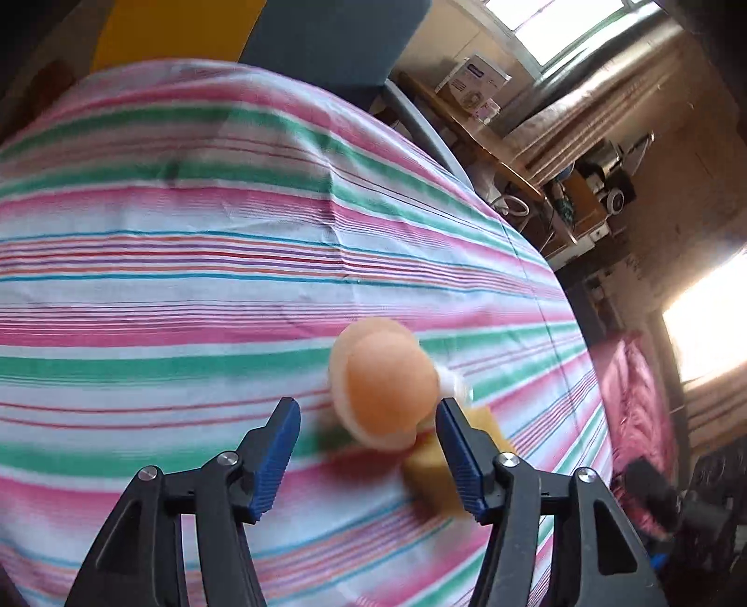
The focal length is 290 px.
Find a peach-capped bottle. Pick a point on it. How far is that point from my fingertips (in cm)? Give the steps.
Where the fingertips would meet: pixel (366, 400), depth ≈ 13.1 cm
Peach-capped bottle: pixel (383, 383), depth ≈ 13.8 cm
Ahead = object depth − fingertip depth = 13.8 − 13.1 = 0.7 cm
Right of the fingertips ≈ 0.8 cm
Down from the fingertips ≈ -0.7 cm
Distance = √(ahead² + right² + down²) = √(0.7² + 0.8² + (-0.7)²) = 1.3 cm
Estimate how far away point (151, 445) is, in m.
0.095
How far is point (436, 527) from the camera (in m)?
0.151
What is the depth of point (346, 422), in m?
0.135
